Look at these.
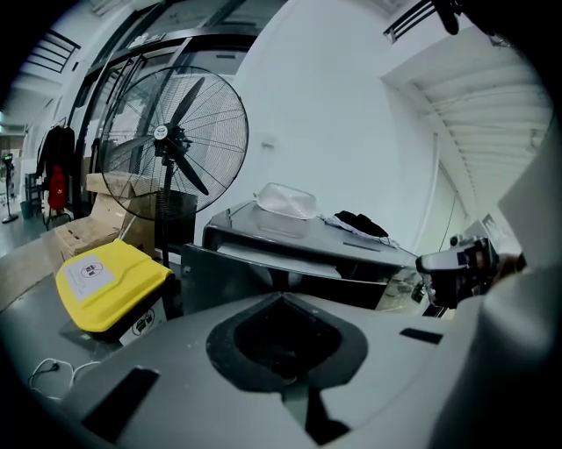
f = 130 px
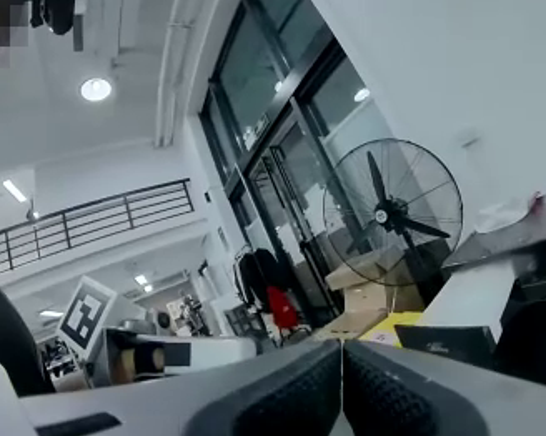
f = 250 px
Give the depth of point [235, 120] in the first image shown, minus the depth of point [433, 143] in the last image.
-0.626 meters.
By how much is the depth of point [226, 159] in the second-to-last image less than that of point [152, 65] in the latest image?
3.757 meters.
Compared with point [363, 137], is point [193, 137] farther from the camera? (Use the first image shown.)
No.
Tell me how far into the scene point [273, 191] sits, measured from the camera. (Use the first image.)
Roughly 0.365 meters.
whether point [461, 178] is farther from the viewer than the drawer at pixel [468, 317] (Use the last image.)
Yes.
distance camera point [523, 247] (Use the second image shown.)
Roughly 0.361 meters.
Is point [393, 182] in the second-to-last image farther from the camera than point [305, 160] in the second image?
No.
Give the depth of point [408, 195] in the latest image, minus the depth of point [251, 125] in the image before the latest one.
0.416 meters.
